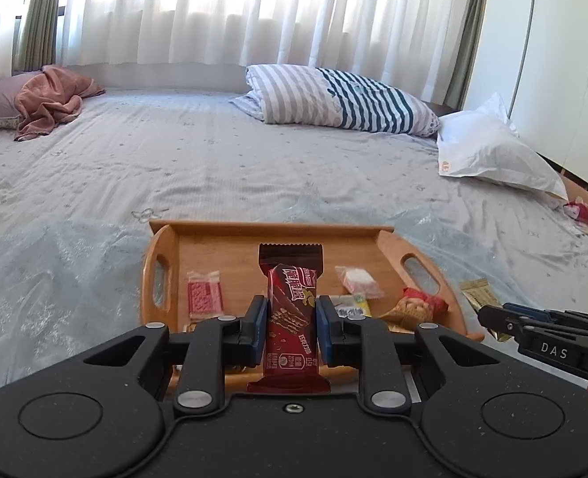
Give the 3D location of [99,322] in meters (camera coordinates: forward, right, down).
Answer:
(0.275, -0.188, 0.083)

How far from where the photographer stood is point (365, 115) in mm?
1278

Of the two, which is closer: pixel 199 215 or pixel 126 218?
pixel 126 218

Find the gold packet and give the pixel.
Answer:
[480,294]

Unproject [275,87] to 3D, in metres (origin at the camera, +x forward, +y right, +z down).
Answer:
(1.138, -0.069, -0.561)

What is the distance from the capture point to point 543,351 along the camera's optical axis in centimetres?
15.6

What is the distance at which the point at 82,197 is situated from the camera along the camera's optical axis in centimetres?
48.1

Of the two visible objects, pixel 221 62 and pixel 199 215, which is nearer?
pixel 199 215

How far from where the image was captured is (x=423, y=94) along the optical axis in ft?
5.681

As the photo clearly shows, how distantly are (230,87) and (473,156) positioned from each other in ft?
3.851

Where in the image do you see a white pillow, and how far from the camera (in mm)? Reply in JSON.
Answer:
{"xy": [491, 153], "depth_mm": 938}

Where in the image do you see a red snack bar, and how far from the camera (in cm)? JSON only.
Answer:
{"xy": [290, 316], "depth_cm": 14.4}

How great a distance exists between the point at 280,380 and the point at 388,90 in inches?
61.44

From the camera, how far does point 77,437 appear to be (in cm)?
4.2

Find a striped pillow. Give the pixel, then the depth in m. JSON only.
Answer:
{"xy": [340, 99], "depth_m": 1.233}

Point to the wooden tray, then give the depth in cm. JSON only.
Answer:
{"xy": [225, 254], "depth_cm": 42.1}

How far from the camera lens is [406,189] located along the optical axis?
796 mm

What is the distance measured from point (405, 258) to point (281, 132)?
718 millimetres

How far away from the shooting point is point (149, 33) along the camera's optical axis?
4.077ft

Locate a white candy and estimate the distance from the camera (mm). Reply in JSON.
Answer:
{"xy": [358, 279], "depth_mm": 396}

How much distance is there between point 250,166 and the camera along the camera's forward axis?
727 mm

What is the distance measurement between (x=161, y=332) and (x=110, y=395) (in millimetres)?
35

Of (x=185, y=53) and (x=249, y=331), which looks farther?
(x=185, y=53)
